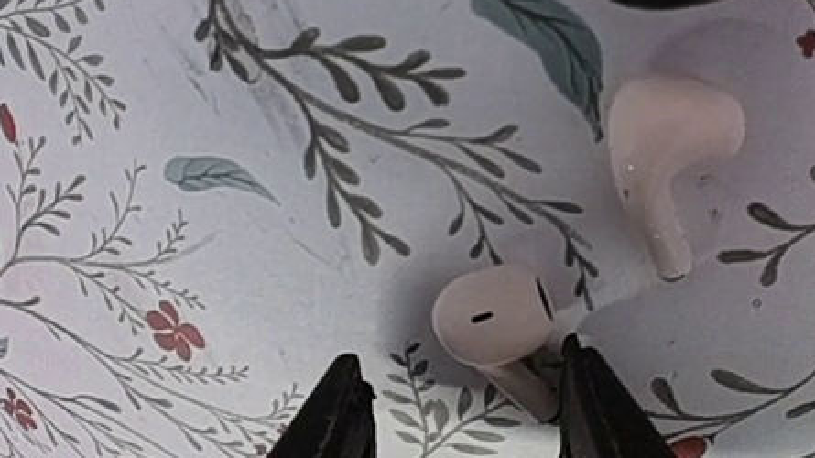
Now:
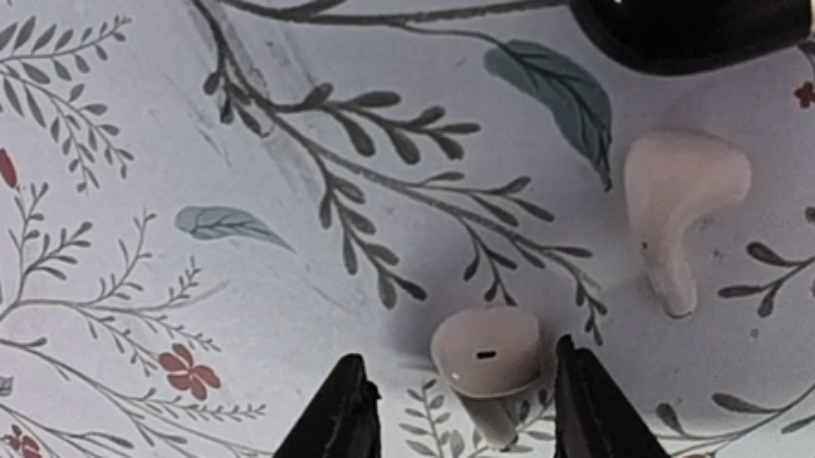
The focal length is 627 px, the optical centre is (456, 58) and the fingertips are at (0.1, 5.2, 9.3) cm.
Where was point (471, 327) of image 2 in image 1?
[463, 291]
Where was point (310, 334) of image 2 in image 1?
[293, 291]
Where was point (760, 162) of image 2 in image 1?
[759, 113]
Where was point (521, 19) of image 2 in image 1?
out of view
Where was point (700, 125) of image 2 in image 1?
[693, 71]
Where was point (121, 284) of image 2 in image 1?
[111, 239]
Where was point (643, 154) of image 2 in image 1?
[629, 99]
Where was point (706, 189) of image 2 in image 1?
[695, 137]
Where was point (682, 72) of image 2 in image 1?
[667, 6]
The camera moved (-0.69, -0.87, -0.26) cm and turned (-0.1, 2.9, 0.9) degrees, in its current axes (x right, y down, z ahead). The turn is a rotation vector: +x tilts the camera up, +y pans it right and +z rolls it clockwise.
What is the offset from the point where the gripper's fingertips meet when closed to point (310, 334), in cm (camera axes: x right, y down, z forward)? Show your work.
Match in image 1: (293, 291)
Lens distortion: significant, but it mostly cancels in the depth
Without the rotation = (293, 291) rotated by (0.1, -2.9, -0.9) degrees = (263, 296)
Disparity in x = 263 - 310 = -47 px
Pixels from centre = 263 - 456 = -193 px
Depth = (focal length * move right - pixels from centre * move ahead) / disparity = (627 * (-0.69) - (-193) * (-0.26)) / (-47) = (-432.63 - 50.18) / (-47) = -482.81 / (-47) = 10.3 cm
Right of the camera ≈ -2.6 cm
Down from the camera ≈ 4.9 cm
From the fingertips = (right, down, depth) - fingertips = (-2.6, 4.9, 10.3) - (0.1, 5.2, 9.3) = (-2.7, -0.3, 1.0) cm
If I closed now, would that point be between the fingertips? maybe
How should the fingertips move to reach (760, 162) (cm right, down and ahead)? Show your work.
Match in image 1: (759, 113)
Lens distortion: too large to triangulate
Depth ≈ 8.9 cm
Right of the camera ≈ 4.7 cm
Down from the camera ≈ 1.6 cm
From the fingertips = (right, down, depth) - fingertips = (4.7, 1.6, 8.9) - (0.1, 5.2, 9.3) = (4.6, -3.6, -0.4) cm
If I closed now, would that point be between the fingertips? no
